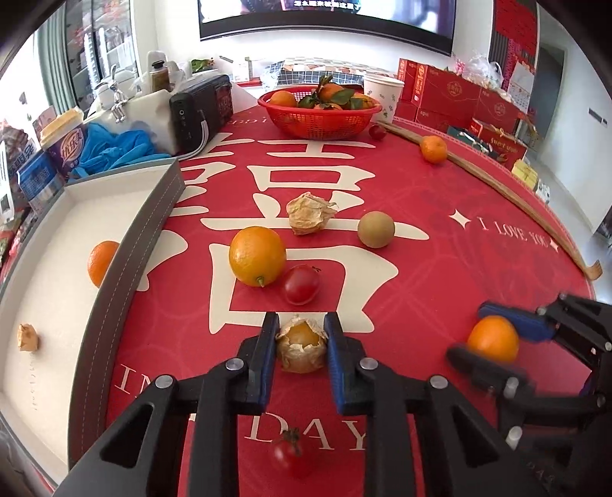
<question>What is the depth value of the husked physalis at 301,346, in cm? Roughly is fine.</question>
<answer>10 centimeters</answer>
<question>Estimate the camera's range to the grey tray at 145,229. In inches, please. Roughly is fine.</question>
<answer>6 inches</answer>
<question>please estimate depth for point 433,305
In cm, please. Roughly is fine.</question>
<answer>14 centimeters</answer>
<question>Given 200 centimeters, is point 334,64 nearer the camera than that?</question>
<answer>yes</answer>
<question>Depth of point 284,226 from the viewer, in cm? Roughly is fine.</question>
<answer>18 centimeters</answer>
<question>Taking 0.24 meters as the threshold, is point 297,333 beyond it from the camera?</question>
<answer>no</answer>
